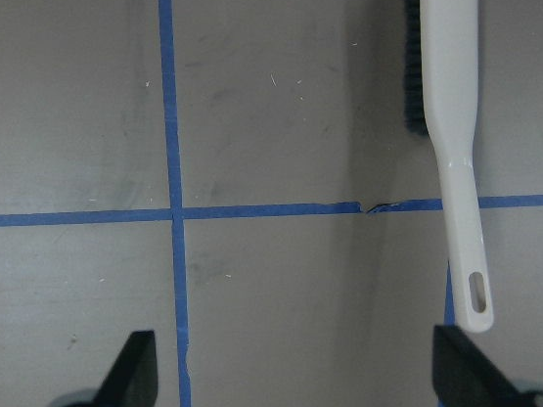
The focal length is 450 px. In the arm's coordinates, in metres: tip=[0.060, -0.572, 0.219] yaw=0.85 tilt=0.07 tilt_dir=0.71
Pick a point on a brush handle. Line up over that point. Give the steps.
Brush handle: at (449, 23)
Where the gripper would land: (255, 214)
Error right in the picture ≈ 0.132 m
Error up in the picture ≈ 0.140 m
Picture right, in the arm's axes = (cos(yaw), sin(yaw)) = (cos(0.85), sin(0.85)) = (0.660, 0.751)
Picture up, in the arm's axes = (-sin(yaw), cos(yaw)) = (-0.751, 0.660)
Move = error right × picture right + error up × picture up = 0.132 × (0.660, 0.751) + 0.140 × (-0.751, 0.660) = (-0.018, 0.192) m
Target = tip + move = (0.060, -0.572) + (-0.018, 0.192) = (0.042, -0.380) m
Length of the move = √((-0.018)² + 0.192²) = 0.193 m
Lined up before moving (within 0.02 m)? 0.193 ≥ 0.02, so no
